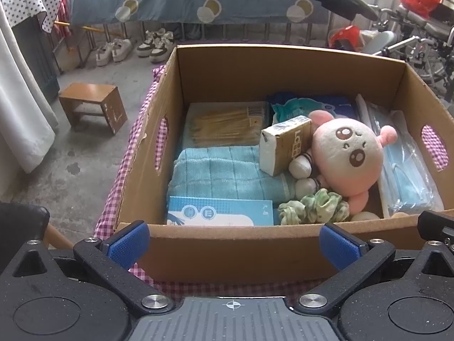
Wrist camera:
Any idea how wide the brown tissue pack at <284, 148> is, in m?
Maybe 0.045 meters.
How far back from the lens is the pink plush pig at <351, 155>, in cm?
Somewhere near 26.8 centimeters.
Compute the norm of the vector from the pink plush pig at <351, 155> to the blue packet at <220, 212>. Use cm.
My estimate is 15.1 centimeters.
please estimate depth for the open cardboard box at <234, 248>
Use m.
It's roughly 0.172 meters from the lens.
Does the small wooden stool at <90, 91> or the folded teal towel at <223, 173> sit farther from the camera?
That's the small wooden stool.
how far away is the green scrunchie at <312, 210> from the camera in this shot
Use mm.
258 millimeters.
